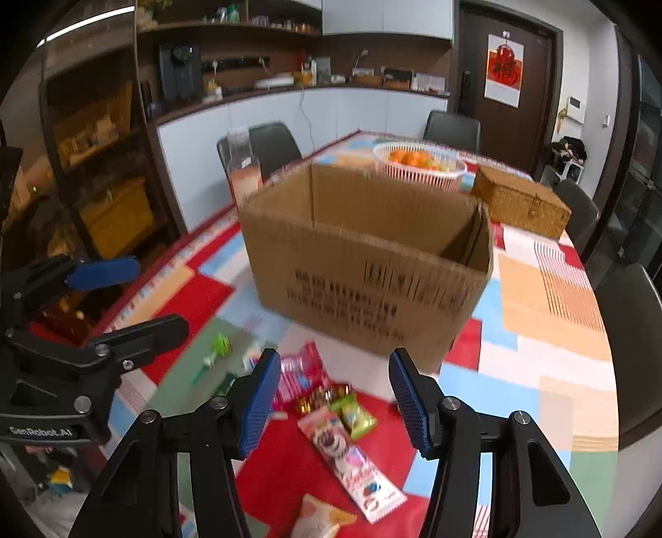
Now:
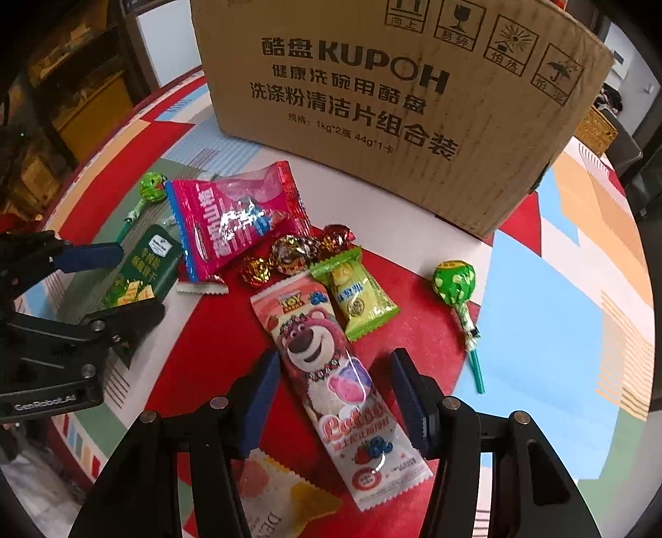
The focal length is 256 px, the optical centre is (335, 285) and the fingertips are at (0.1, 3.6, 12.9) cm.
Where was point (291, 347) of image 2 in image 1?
[324, 445]
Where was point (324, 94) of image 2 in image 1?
[333, 307]
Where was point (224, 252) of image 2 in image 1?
[287, 399]
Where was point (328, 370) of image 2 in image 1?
[344, 453]
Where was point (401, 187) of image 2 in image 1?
[379, 351]
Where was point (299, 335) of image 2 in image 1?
[327, 439]
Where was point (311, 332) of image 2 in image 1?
[333, 437]
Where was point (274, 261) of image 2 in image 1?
[313, 403]
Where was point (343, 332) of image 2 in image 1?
[349, 435]
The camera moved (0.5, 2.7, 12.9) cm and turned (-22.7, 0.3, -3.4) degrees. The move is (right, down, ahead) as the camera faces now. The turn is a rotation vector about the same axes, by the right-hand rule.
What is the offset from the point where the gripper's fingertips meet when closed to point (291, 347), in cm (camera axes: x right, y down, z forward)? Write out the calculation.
Match in image 1: (324, 445)
Lens distortion: large, but it has little effect on this depth
Without the rotation = (324, 445) rotated by (22.7, -0.3, 3.4) degrees = (319, 326)
Parallax in x = 319 − 291 = 28 px
Pixels from centre = 319 − 335 = -16 px
Depth = (focal length × move right − pixels from centre × move ahead) ÷ parallax = (256 × 0.5 − (-16) × 12.9) ÷ 28 = (128 − (-206.4)) ÷ 28 = 334.4 ÷ 28 = 11.9 cm
Right of the camera = (x − centre x) × depth ÷ focal length = (291 − 335) × 11.9 ÷ 256 = -2.0 cm
Down from the camera = (y − centre y) × depth ÷ focal length = (347 − 285) × 11.9 ÷ 256 = 2.9 cm
From the fingertips = (right, down, depth) − fingertips = (-2.0, 2.9, 11.9) − (0.1, 3.6, 12.9) = (-2.1, -0.7, -1.0) cm
Between the fingers? maybe
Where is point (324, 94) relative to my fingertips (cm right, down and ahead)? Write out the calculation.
Match in image 1: (333, 307)
Lens distortion: too large to triangulate
Depth ≈ 11.1 cm
Right of the camera ≈ -0.6 cm
Down from the camera ≈ -10.4 cm
From the fingertips = (right, down, depth) − fingertips = (-0.6, -10.4, 11.1) − (0.1, 3.6, 12.9) = (-0.7, -14.0, -1.8) cm
Between the fingers? no
